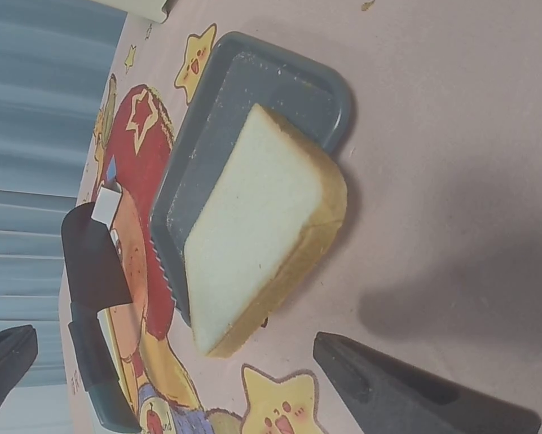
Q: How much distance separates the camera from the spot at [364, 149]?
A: 11.1 cm
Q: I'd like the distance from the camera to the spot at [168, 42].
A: 23.2 cm
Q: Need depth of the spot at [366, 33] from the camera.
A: 10.7 cm
